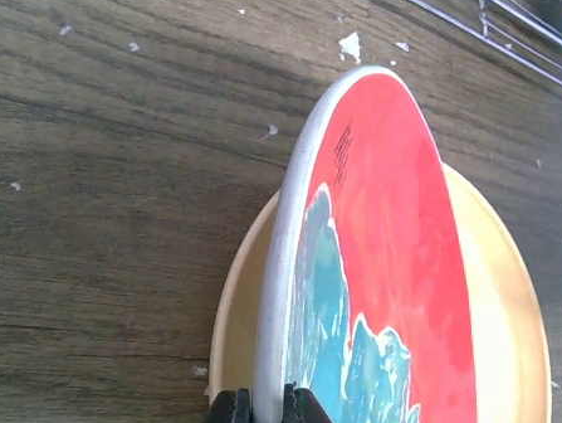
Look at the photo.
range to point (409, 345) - 21.3 cm.
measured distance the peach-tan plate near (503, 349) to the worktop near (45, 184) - 24.9 cm.
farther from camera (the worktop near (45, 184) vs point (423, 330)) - Point (423, 330).
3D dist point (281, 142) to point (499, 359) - 17.2 cm.
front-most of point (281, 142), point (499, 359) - Point (281, 142).
